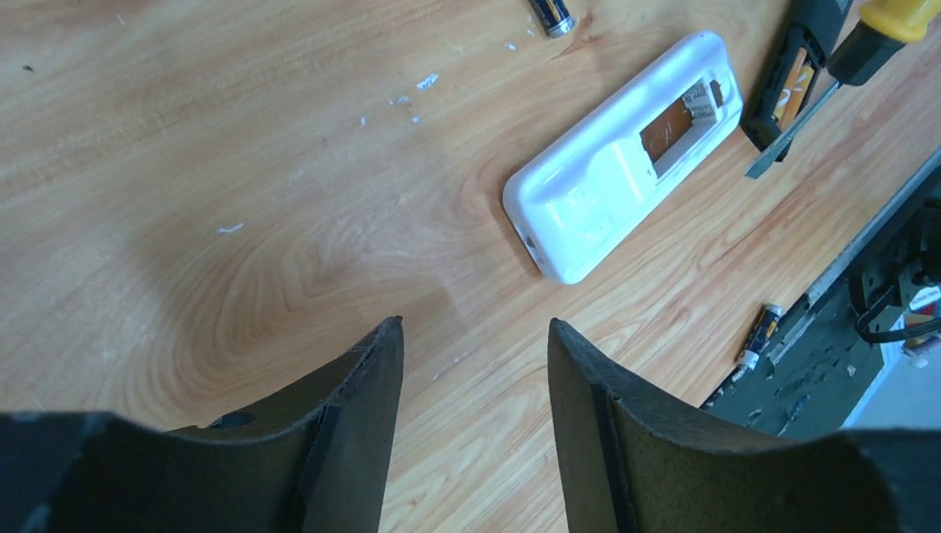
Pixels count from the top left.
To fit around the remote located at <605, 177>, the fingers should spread 4.9 centimetres.
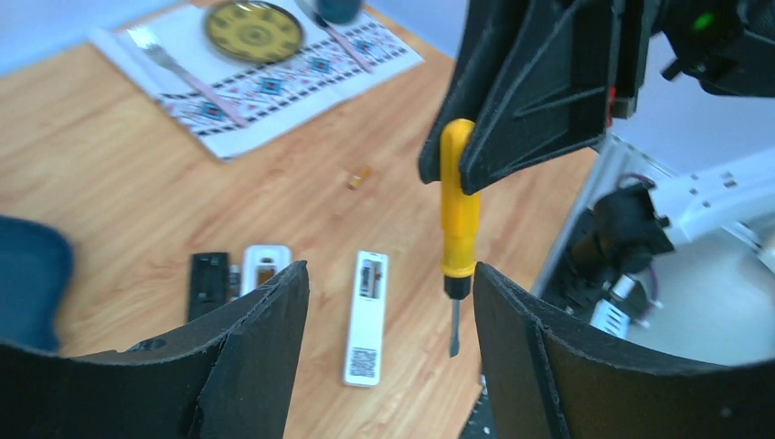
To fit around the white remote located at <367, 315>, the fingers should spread 3.8 centimetres.
